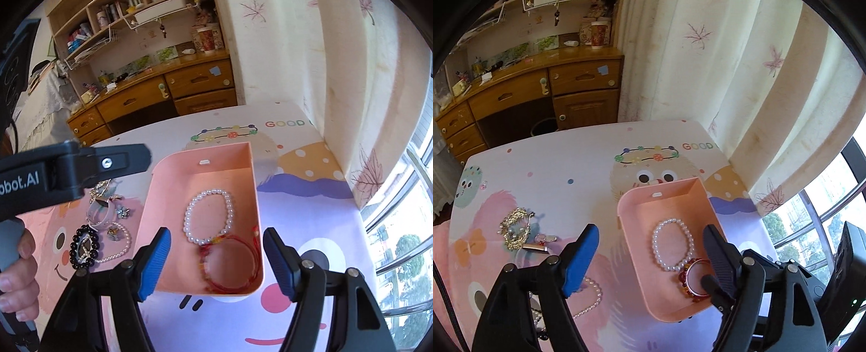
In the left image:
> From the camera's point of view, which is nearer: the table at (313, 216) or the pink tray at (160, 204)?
table
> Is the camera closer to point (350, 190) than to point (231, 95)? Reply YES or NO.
YES
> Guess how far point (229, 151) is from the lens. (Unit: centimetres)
22.6
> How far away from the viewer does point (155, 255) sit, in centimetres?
8.0
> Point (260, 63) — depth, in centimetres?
31.9
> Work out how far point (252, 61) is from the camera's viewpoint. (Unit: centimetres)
32.2
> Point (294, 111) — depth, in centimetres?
33.6
